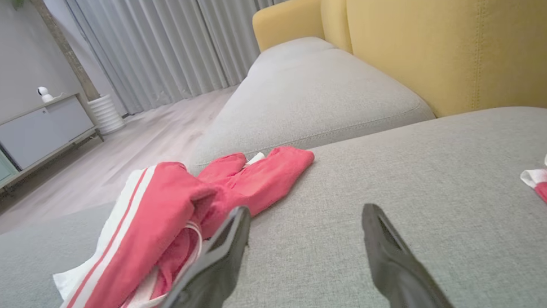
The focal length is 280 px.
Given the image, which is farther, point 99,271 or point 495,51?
point 495,51

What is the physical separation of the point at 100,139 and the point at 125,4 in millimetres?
1626

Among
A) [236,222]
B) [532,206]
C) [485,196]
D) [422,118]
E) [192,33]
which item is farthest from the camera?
[192,33]

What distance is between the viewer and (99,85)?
3644mm

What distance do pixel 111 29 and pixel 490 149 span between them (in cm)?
419.1

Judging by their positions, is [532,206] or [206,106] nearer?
[532,206]

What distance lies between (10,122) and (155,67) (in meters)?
1.894

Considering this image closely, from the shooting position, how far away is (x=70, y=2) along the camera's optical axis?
350.7 cm

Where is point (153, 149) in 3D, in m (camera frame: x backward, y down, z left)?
(-2.113, -0.023, 0.856)

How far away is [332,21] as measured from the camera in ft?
5.994

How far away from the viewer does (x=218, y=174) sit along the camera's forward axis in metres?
0.365

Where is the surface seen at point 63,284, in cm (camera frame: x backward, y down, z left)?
(-25.5, 11.9, 19.3)

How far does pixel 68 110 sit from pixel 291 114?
2706 mm

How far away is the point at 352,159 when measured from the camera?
1.093 ft

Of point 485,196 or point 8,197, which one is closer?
point 485,196

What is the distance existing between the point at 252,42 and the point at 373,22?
2.785 m

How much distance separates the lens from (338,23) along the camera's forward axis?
1.606 m

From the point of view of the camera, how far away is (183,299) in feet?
0.220

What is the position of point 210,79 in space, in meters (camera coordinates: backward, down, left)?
(-3.748, -0.919, 0.785)

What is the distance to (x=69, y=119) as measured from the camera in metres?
2.607

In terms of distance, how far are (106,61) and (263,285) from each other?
427.1cm

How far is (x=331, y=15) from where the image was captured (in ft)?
6.056

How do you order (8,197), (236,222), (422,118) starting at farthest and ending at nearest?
(8,197), (422,118), (236,222)
